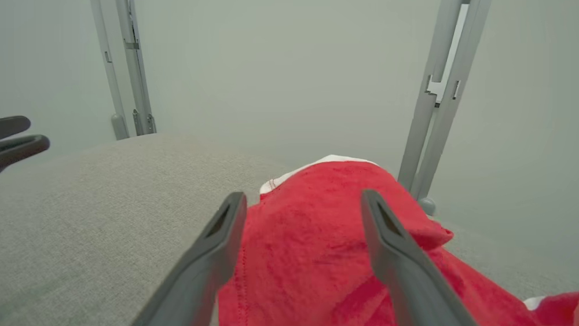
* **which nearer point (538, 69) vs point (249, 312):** point (249, 312)
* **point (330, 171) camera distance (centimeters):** 22.2
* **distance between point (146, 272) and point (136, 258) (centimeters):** 2.4
